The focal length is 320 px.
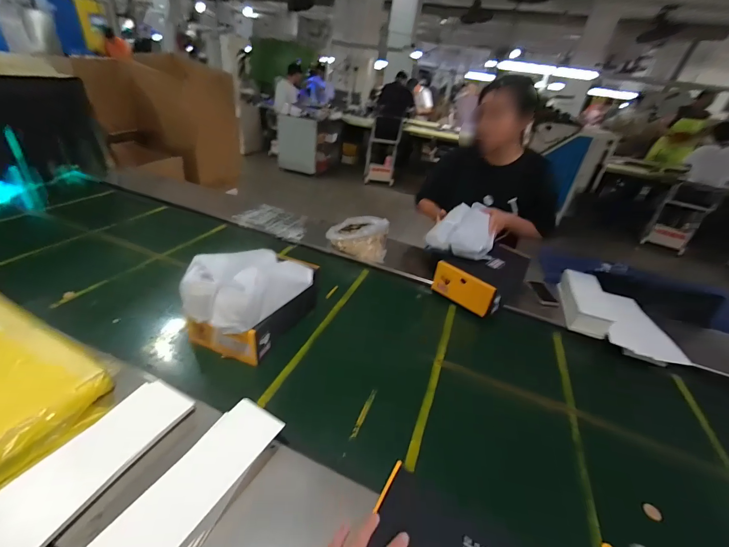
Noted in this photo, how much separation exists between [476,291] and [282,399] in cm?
68.9

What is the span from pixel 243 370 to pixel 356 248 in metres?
0.679

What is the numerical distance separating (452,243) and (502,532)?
80.6 centimetres

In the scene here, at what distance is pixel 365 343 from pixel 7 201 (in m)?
1.994

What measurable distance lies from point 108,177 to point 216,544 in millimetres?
2277

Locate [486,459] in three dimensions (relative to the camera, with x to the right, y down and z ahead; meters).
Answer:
(0.231, 0.355, 0.614)

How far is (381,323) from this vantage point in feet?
2.902

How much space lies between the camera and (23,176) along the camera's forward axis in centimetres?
161.7

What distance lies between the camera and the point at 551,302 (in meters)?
1.212

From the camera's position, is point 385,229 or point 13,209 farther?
point 13,209

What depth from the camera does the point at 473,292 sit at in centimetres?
108.5

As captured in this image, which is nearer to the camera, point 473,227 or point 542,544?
point 542,544

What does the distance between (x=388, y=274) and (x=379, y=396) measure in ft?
2.224

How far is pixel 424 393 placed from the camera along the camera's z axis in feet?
2.669

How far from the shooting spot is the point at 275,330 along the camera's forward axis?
0.902m

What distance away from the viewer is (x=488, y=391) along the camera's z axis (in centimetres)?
63.8

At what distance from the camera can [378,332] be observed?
87.8 centimetres

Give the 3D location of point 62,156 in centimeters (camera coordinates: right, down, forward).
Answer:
(-169.1, -65.5, 180.4)

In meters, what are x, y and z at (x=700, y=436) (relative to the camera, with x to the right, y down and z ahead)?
(0.884, 0.429, 0.848)

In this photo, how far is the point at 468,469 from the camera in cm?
63.8

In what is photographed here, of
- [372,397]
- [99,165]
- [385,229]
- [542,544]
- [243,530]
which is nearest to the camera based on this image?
[542,544]

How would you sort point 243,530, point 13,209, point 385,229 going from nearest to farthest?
point 243,530 → point 385,229 → point 13,209
